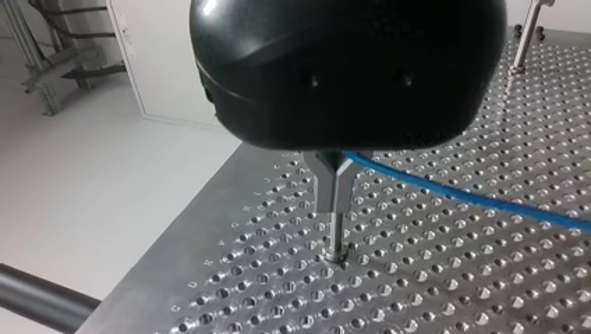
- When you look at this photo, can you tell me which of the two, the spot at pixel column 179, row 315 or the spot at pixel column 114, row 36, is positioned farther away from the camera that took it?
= spot at pixel column 114, row 36
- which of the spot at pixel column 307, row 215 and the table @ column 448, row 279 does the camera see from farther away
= spot at pixel column 307, row 215
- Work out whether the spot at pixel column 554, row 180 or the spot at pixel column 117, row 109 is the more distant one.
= spot at pixel column 117, row 109
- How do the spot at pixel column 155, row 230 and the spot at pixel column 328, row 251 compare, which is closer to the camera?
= spot at pixel column 328, row 251
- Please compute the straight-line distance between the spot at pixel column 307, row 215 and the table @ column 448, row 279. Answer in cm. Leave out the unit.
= 11.5
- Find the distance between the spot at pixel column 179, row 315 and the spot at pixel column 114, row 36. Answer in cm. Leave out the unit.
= 192.0
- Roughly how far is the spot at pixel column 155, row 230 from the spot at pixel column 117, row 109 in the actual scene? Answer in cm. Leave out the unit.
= 83.1
